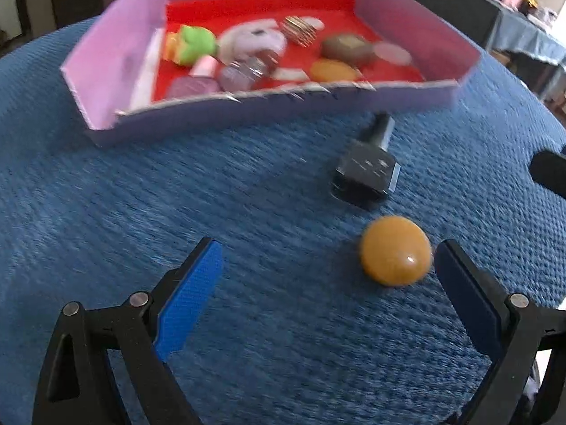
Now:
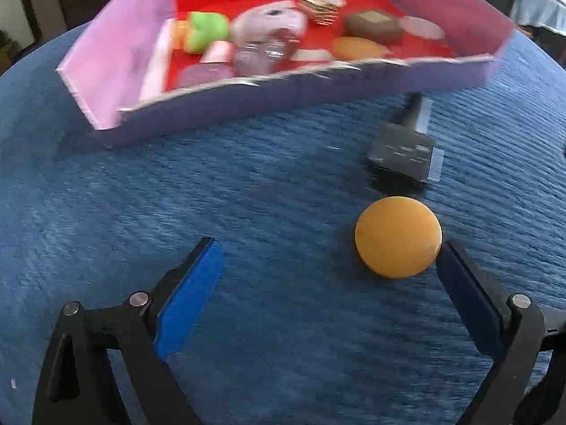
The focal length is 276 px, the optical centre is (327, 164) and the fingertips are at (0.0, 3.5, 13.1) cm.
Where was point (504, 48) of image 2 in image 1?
[470, 74]
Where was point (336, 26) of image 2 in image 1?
[314, 48]
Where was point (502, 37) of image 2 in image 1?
[469, 64]
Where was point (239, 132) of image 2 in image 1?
[219, 141]
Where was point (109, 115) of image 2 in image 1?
[101, 116]
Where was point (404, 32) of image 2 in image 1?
[376, 57]
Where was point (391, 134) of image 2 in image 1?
[357, 149]
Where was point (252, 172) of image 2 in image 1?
[232, 178]
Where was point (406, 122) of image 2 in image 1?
[371, 139]
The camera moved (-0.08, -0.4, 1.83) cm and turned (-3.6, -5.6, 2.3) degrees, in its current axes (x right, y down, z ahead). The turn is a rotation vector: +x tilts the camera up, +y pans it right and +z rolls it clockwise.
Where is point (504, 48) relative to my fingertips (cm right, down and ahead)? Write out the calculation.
Match in image 1: (470, 74)
Lens distortion: too large to triangulate
Depth by eye ≈ 17.4 cm
Right of the camera ≈ 14.3 cm
Down from the camera ≈ -9.4 cm
Offset = (right, down, depth) − fingertips = (14.3, -9.4, 17.4) − (0.0, 3.5, 13.1) = (14.3, -12.9, 4.3) cm
If I closed now, would that point be between the fingertips? no
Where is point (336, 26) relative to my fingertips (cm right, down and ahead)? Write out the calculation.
Match in image 1: (314, 48)
Lens distortion: too large to triangulate
Depth by eye ≈ 24.7 cm
Right of the camera ≈ 1.0 cm
Down from the camera ≈ -13.5 cm
Offset = (right, down, depth) − fingertips = (1.0, -13.5, 24.7) − (0.0, 3.5, 13.1) = (1.0, -17.0, 11.6) cm
If I closed now, would that point be between the fingertips? no
